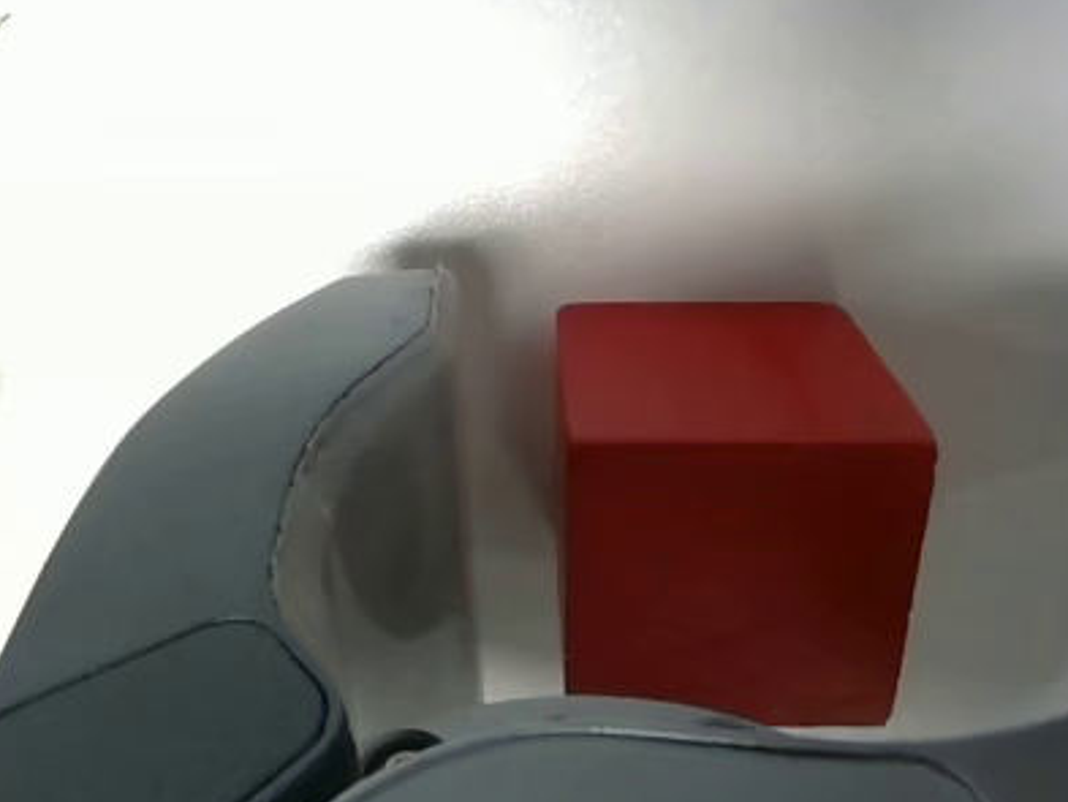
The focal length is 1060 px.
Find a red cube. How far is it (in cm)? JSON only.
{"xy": [737, 555], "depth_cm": 11.9}
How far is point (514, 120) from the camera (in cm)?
13.9
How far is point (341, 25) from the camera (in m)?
0.136
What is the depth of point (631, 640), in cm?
12.4
